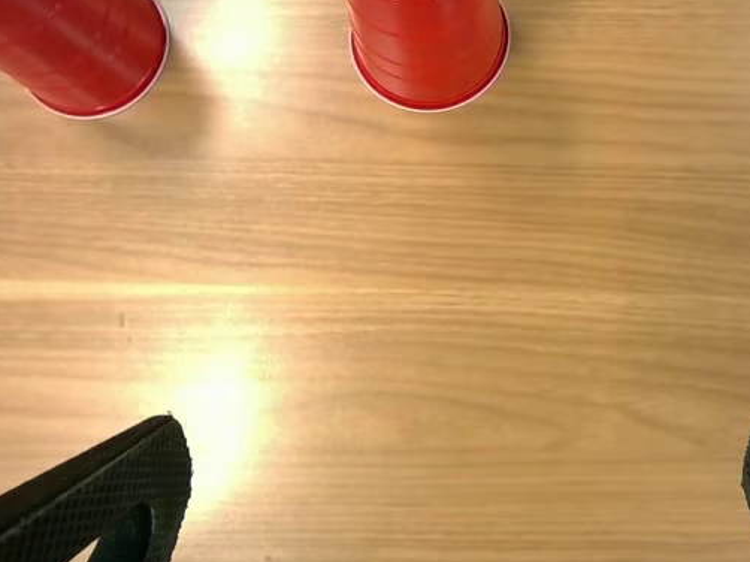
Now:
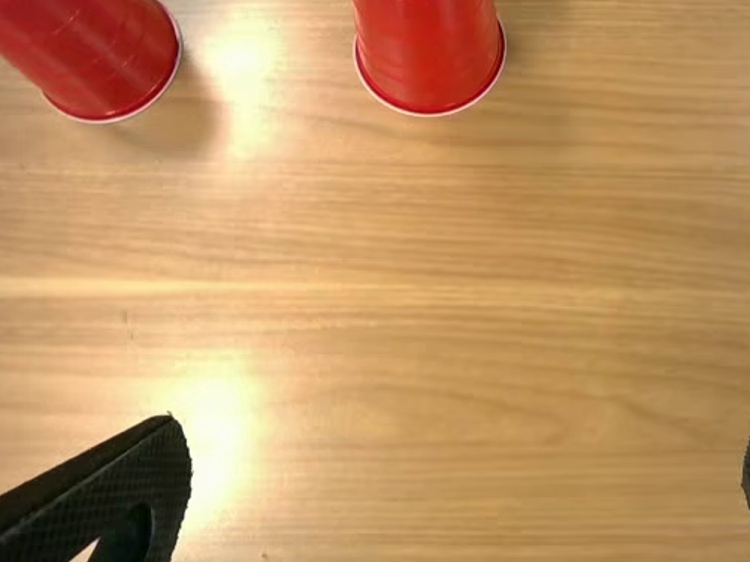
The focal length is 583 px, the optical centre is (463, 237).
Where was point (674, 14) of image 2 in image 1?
[689, 0]
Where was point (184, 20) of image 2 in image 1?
[171, 7]
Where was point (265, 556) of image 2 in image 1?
[268, 559]
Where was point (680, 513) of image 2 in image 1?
[681, 519]
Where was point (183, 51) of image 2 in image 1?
[171, 41]
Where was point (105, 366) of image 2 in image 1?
[103, 371]
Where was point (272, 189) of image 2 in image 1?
[268, 189]
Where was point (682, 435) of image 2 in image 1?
[684, 443]
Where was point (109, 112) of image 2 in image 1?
[97, 108]
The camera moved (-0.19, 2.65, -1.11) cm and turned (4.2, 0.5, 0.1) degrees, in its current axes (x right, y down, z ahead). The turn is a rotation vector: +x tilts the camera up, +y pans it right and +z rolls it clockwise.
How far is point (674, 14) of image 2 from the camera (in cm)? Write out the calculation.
Match in image 1: (689, 0)
Lens distortion: small
Corrected for the turn = (689, 0) rotated by (-4.2, -0.5, -0.1) degrees = (677, 49)
Parallax in y = 49 - 14 = 35 px
Pixels from centre = 49 - 237 = -188 px
Depth = (focal length · move down - pixels from centre · move ahead) / parallax = (583 · 2.65 - (-188) · (-1.11)) / 35 = (1544.95 - 208.68) / 35 = 1336.27 / 35 = 38.2 cm
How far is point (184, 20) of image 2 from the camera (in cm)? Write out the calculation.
Match in image 1: (171, 7)
Lens distortion: small
Corrected for the turn = (171, 7) rotated by (-4.2, -0.5, -0.1) degrees = (172, 55)
Parallax in y = 55 - 20 = 35 px
Pixels from centre = 55 - 237 = -182 px
Depth = (focal length · move down - pixels from centre · move ahead) / parallax = (583 · 2.65 - (-182) · (-1.11)) / 35 = (1544.95 - 202.02) / 35 = 1342.93 / 35 = 38.4 cm
